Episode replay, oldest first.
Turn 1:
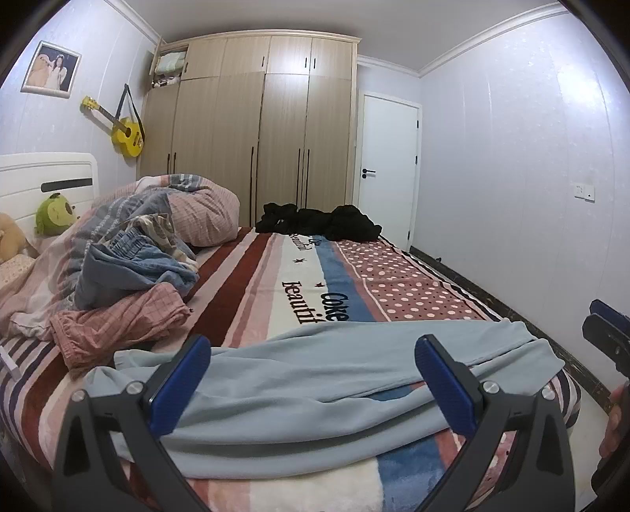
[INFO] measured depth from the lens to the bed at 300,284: 0.67 meters
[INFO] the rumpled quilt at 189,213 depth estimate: 0.79 meters
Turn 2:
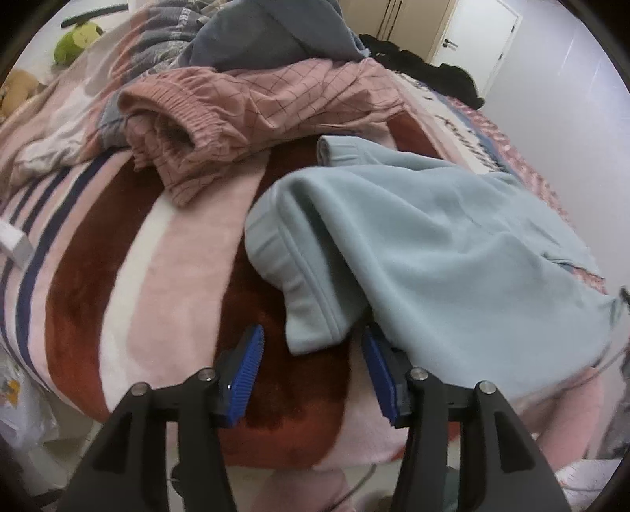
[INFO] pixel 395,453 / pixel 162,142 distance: 0.25 meters
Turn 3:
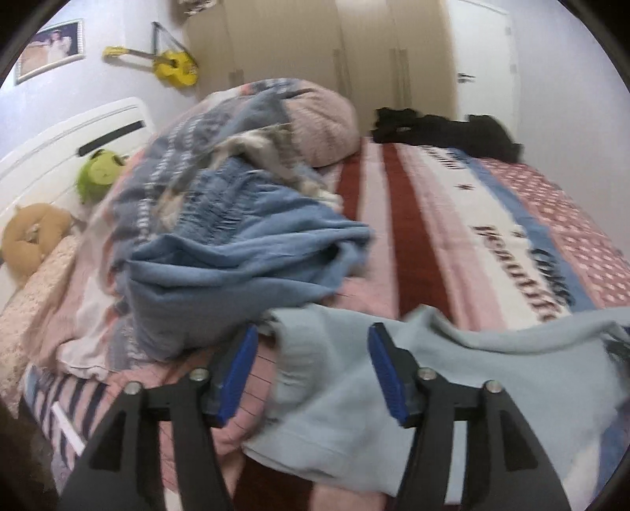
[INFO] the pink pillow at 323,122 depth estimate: 0.59 meters
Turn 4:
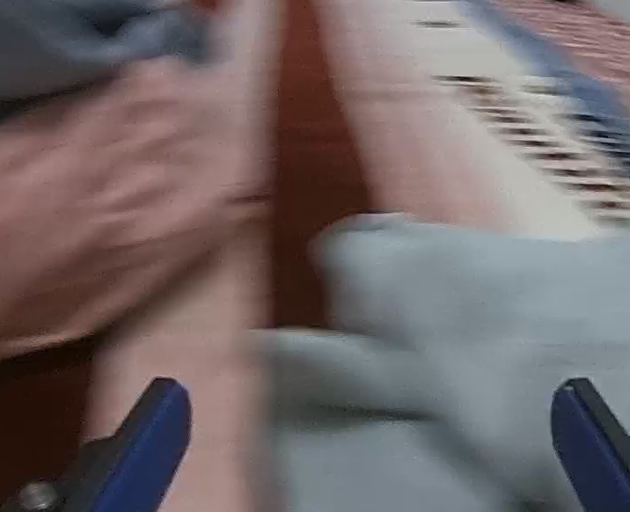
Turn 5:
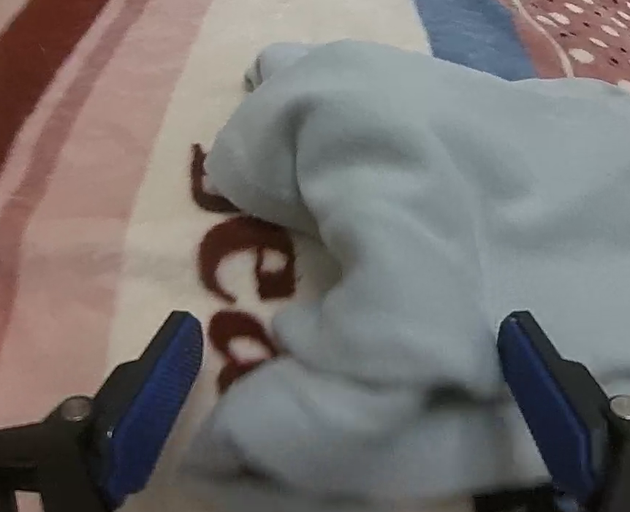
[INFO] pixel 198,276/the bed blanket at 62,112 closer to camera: pixel 198,276
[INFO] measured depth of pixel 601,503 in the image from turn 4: 0.08 meters
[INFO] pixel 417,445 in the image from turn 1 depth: 0.21 meters
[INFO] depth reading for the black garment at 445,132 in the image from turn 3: 0.77 meters
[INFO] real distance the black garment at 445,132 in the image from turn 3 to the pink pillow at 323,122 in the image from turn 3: 0.56 meters
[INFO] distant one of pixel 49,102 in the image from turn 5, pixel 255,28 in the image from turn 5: pixel 255,28 in the image from turn 5
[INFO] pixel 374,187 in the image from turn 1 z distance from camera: 2.78 meters
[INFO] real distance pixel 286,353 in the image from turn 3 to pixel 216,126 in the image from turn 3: 0.38 meters
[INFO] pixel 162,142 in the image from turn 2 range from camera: 0.13 meters
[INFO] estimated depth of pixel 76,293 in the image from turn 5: 0.15 meters
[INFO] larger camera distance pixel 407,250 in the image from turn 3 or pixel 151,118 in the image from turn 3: pixel 151,118 in the image from turn 3
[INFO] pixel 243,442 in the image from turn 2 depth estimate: 0.10 meters
